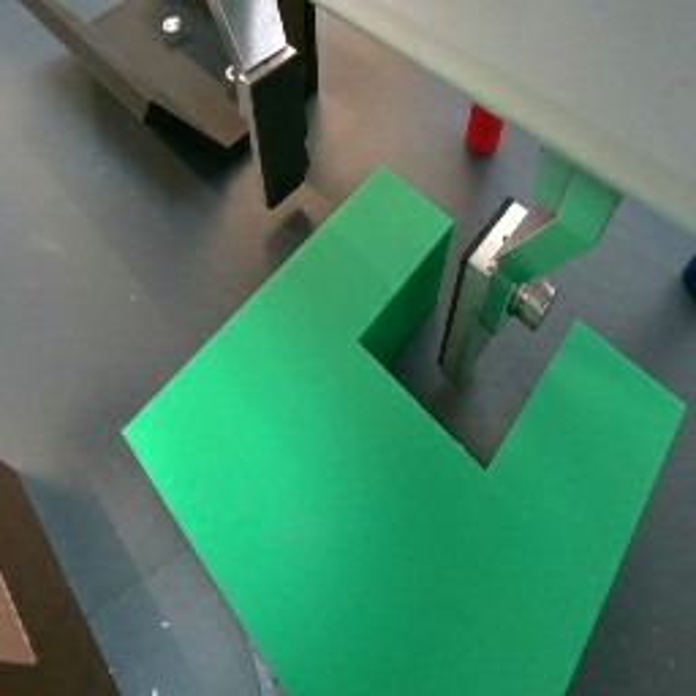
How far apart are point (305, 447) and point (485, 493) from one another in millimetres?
42

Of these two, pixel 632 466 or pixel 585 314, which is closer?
pixel 632 466

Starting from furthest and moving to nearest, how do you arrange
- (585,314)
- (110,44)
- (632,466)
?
(110,44)
(585,314)
(632,466)

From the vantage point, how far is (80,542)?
0.404ft

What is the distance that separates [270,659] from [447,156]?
0.164m

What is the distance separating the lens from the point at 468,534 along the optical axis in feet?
0.305

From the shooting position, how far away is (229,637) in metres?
0.112

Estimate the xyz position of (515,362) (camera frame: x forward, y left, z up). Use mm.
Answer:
(144, -60, -4)

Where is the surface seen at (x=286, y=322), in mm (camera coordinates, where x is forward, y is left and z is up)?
(117, 15, 5)

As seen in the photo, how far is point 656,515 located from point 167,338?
0.531 feet

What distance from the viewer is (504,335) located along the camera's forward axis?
149 millimetres

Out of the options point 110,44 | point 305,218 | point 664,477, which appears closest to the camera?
point 664,477

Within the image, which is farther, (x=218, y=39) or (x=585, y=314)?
(x=218, y=39)

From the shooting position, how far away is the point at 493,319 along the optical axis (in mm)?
113

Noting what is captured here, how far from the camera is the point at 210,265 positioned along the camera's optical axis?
0.542 feet

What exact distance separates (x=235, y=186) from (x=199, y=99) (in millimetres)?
44

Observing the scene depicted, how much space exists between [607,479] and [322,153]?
0.481 ft

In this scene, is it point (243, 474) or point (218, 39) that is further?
point (218, 39)

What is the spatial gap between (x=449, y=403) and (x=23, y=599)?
0.119 m

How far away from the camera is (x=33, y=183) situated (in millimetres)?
187

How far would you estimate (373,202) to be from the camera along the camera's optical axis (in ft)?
0.443

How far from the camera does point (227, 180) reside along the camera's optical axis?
0.185 m

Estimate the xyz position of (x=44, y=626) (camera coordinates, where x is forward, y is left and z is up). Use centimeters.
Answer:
(9.4, 6.6, -4.7)
